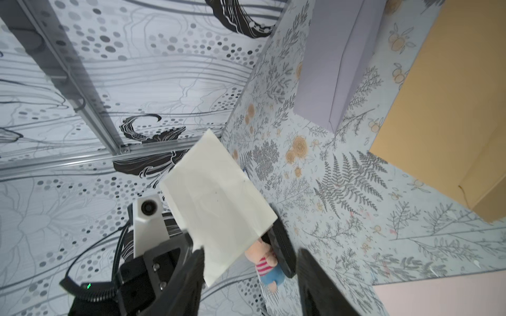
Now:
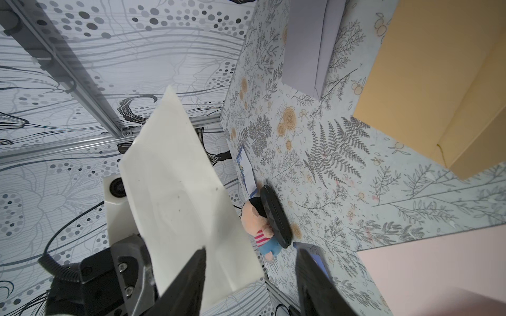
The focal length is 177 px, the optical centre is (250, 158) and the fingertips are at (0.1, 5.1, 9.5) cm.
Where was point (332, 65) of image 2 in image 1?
[348, 102]
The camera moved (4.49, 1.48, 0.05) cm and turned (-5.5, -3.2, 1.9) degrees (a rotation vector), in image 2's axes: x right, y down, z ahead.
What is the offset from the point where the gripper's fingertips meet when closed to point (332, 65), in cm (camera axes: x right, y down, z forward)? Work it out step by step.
Match in image 1: (348, 102)
Lens distortion: small
Without the rotation = (348, 102) rotated by (5.5, 3.2, -1.9) degrees = (363, 77)
Disparity in x = 363 - 332 = 31 px
Pixels from centre = 363 - 250 = 113 px
Depth = (focal length * move right - pixels from centre * move ahead) / disparity = (177 * 4.49 - 113 * 0.05) / 31 = (794.73 - 5.65) / 31 = 789.08 / 31 = 25.5 cm
Right of the camera ≈ 11.8 cm
Down from the camera ≈ -12.5 cm
From the fingertips = (right, down, depth) - fingertips = (11.8, -12.5, 25.5) - (0.1, 5.1, 9.5) = (11.7, -17.6, 16.0) cm
Between the fingers? no
